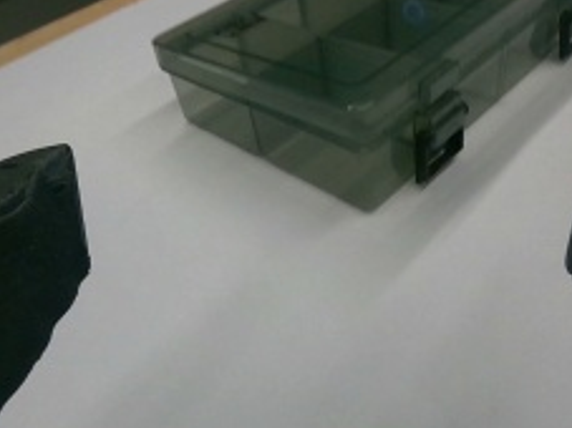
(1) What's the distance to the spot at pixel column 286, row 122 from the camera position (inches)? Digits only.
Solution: 8.4
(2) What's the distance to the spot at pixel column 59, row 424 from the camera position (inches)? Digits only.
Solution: 6.7
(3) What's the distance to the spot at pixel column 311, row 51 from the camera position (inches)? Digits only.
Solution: 9.8
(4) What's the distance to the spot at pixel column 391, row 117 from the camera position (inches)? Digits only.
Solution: 7.6
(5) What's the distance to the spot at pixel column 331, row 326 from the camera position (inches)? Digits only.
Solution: 7.1
